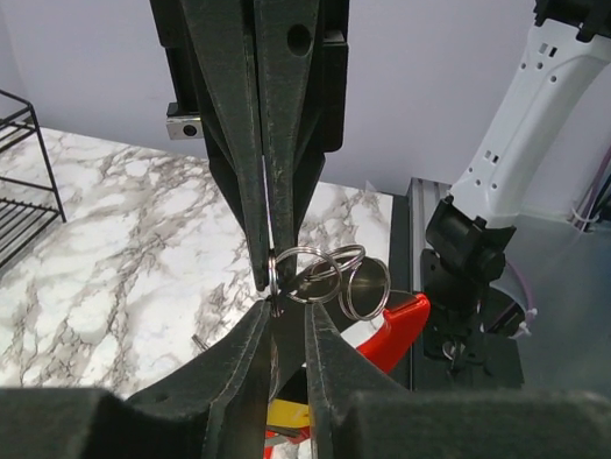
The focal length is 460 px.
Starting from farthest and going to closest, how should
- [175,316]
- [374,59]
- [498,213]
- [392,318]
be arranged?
[374,59] → [175,316] → [498,213] → [392,318]

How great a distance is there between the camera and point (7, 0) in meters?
0.777

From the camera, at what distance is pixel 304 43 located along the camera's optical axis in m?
0.150

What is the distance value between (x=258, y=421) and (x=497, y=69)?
72.9 cm

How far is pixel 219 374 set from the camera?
0.085 m

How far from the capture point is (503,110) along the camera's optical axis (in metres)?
0.443

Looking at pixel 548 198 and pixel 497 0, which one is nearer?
pixel 497 0

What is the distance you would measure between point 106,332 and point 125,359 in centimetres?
4.5

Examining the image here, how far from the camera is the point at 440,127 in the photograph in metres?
0.773

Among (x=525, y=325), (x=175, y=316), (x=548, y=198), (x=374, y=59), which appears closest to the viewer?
(x=175, y=316)

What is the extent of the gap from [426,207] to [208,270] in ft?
1.272

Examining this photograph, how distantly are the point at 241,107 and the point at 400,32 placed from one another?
62.8 centimetres

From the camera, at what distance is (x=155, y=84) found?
814mm

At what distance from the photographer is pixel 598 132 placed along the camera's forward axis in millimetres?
715

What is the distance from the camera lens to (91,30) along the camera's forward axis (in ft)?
2.556

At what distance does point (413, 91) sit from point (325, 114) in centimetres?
60.0

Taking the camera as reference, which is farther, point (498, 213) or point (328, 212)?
point (328, 212)

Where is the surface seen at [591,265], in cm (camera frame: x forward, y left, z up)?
(69.3, -44.2, -5.5)

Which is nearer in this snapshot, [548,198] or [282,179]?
[282,179]

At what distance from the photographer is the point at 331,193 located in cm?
77.9

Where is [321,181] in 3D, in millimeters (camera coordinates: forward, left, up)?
(874, -31, 91)

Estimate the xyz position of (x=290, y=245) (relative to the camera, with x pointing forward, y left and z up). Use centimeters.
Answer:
(15.1, 0.5, -0.5)

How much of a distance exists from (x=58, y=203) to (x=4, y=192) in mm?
123
